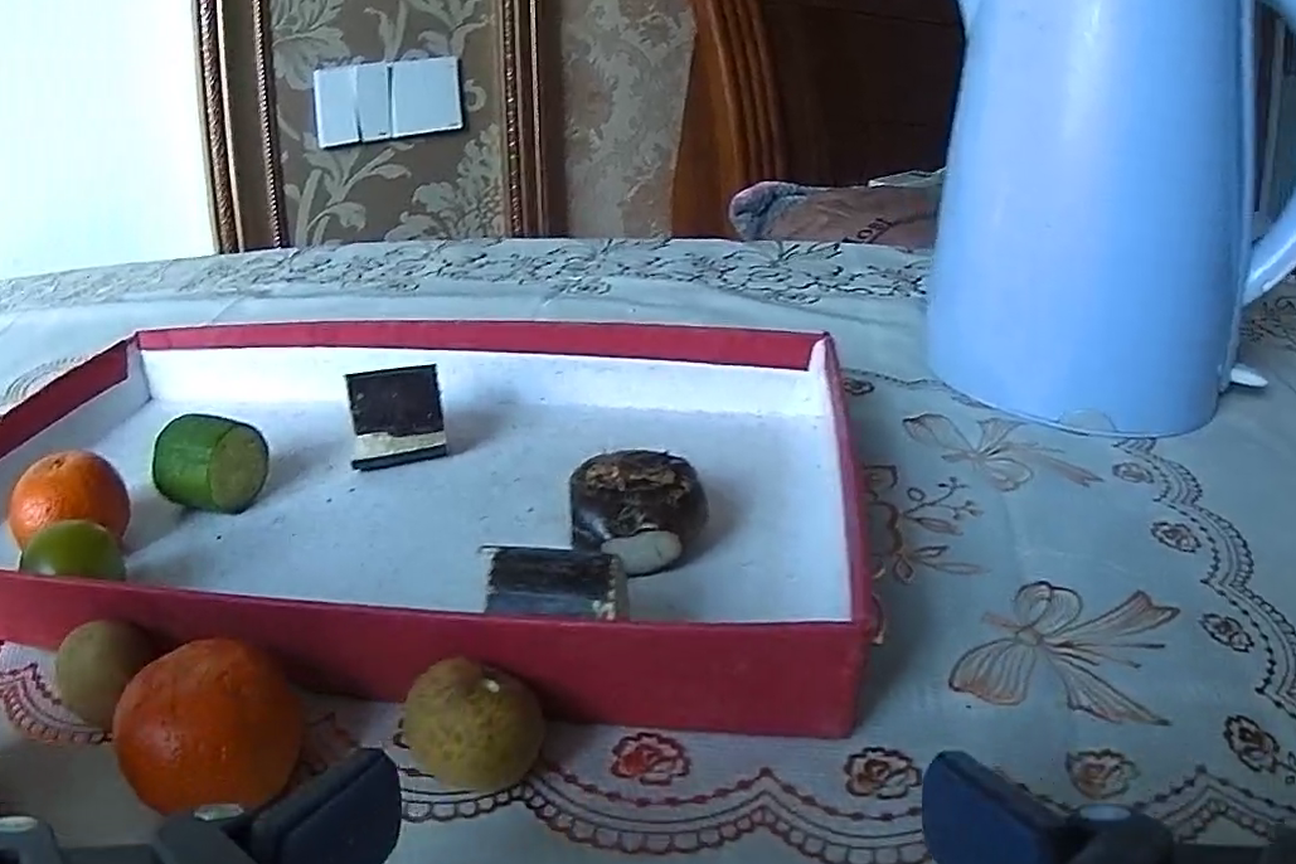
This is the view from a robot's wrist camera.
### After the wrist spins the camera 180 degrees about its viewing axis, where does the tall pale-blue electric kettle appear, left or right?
Left

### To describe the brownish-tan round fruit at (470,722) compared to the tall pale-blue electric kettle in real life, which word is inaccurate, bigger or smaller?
Bigger

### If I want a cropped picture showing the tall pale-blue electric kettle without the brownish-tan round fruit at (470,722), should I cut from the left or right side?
Left

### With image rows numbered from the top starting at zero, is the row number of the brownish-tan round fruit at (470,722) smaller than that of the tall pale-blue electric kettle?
No

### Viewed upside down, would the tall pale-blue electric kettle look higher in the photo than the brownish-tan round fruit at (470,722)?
No

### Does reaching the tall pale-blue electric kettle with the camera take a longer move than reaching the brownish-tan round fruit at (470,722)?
Yes

